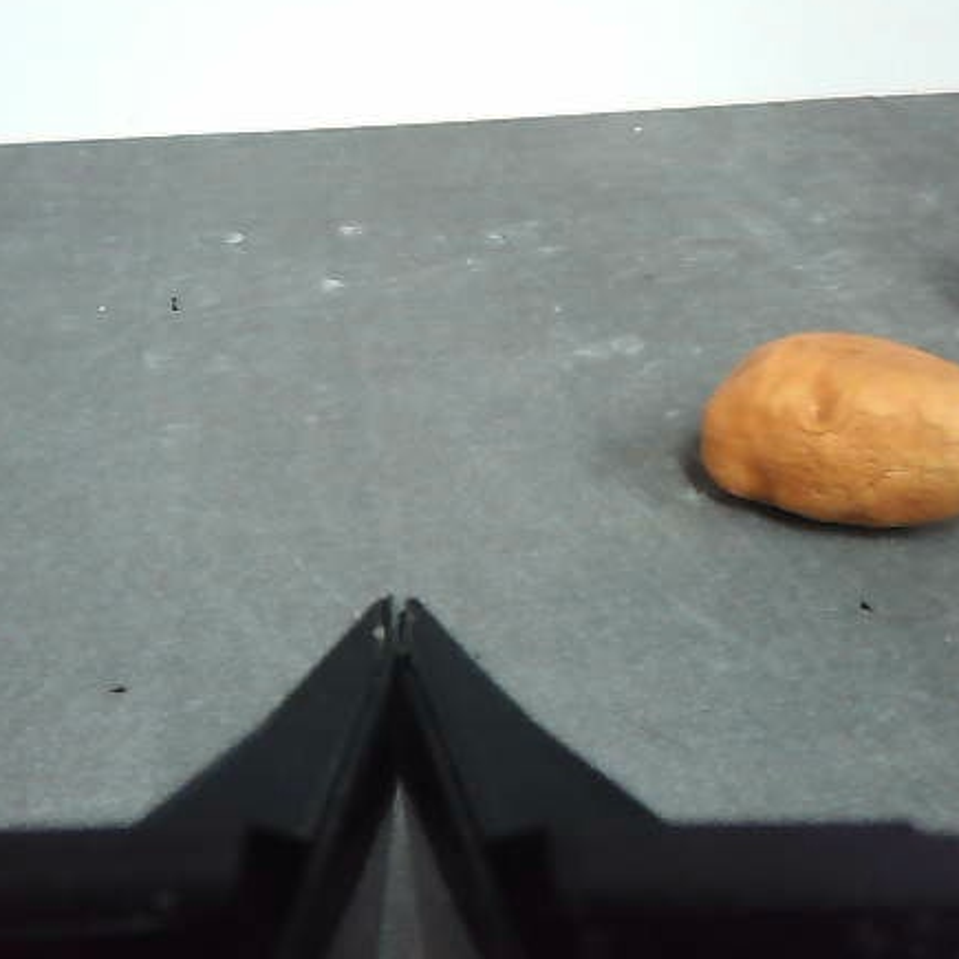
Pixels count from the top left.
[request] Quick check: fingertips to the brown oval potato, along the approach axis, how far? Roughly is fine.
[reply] roughly 0.17 m
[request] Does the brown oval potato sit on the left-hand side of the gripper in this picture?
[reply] no
